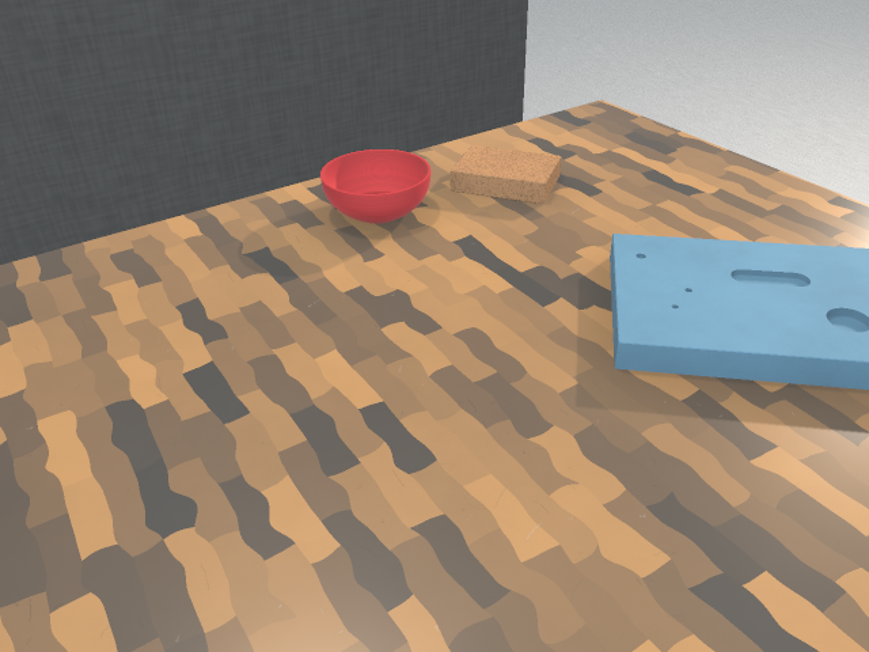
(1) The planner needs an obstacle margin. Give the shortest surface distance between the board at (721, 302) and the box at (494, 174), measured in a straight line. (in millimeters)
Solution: 93
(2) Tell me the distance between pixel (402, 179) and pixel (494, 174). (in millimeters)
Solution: 77
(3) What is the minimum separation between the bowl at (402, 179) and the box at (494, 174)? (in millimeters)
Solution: 27
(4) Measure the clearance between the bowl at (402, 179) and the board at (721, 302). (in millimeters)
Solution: 147
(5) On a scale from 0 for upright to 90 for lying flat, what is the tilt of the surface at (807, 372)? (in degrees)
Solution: 0
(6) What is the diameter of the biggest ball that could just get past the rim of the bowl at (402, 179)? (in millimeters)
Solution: 83
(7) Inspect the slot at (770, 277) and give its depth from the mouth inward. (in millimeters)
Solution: 4
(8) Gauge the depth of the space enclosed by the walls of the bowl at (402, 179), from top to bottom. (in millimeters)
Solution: 30
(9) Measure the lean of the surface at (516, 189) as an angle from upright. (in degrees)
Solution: 0
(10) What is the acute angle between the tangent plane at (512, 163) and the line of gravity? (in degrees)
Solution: 90
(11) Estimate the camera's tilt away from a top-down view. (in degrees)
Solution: 54
